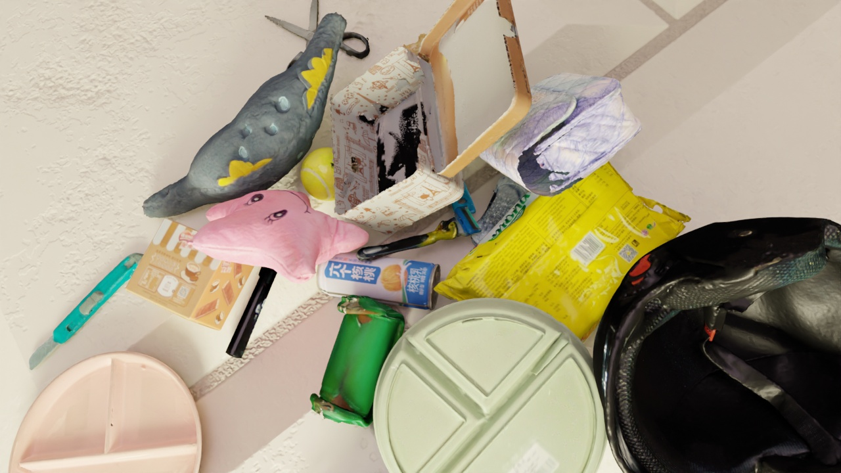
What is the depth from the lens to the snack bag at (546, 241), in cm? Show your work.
Edges: (435, 290), (688, 217)
Actual span parallel to the image plane ≈ 27.9 cm
Span in pixels = √((688 − 435)² + (290 − 217)²) = 263 px
Focal length ≈ 600 px
Depth = focal length × actual span / span in pixels = 600 × 27.9 / 263 = 63.7 cm
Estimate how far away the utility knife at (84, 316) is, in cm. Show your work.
Edges: (29, 365), (141, 253)
Actual span parallel to the image plane ≈ 19.8 cm
Span in pixels = √((141 − 29)² + (365 − 253)²) = 158 px
Depth = focal length × actual span / span in pixels = 600 × 19.8 / 158 = 75.2 cm
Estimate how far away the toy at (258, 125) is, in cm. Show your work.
Edges: (343, 18), (150, 216)
Actual span parallel to the image plane ≈ 33.6 cm
Span in pixels = √((343 − 150)² + (216 − 18)²) = 277 px
Depth = focal length × actual span / span in pixels = 600 × 33.6 / 277 = 72.8 cm
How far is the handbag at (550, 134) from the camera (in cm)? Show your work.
Edges: (515, 182), (617, 80)
Actual span parallel to the image plane ≈ 15.4 cm
Span in pixels = √((617 − 515)² + (182 − 80)²) = 144 px
Depth = focal length × actual span / span in pixels = 600 × 15.4 / 144 = 64.2 cm
